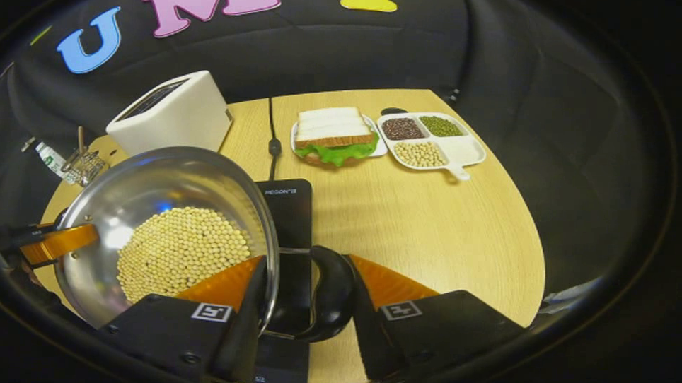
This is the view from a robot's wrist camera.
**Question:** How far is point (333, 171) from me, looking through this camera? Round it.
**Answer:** approximately 29 cm

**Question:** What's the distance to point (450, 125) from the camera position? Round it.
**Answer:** approximately 35 cm

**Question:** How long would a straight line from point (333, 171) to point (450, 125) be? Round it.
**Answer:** approximately 26 cm

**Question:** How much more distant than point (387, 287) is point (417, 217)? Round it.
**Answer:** approximately 15 cm

